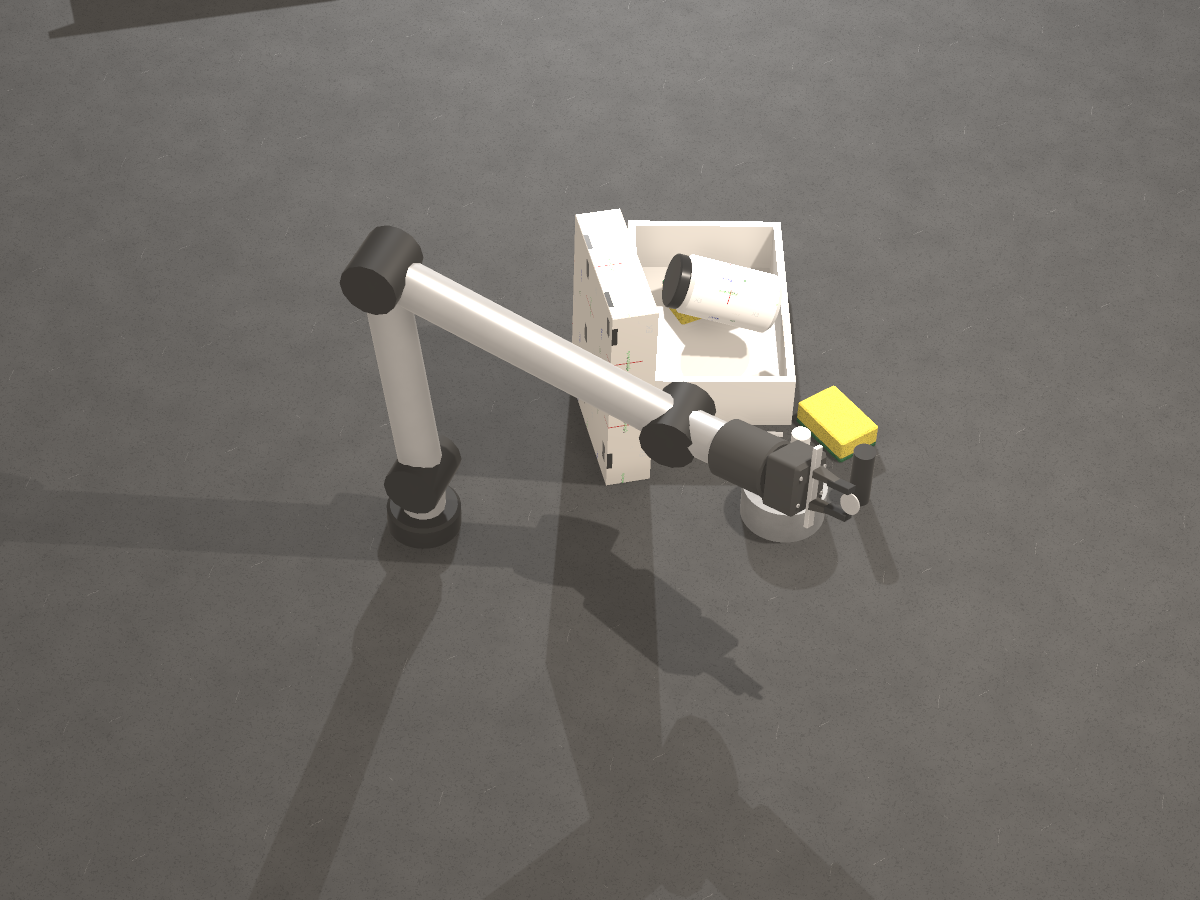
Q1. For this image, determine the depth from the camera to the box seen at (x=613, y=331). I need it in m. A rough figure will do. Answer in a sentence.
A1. I'd say 3.0 m.

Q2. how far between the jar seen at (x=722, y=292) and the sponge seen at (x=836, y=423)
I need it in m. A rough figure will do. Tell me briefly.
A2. 0.2 m

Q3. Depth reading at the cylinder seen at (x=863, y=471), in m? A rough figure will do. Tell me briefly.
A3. Around 3.2 m.

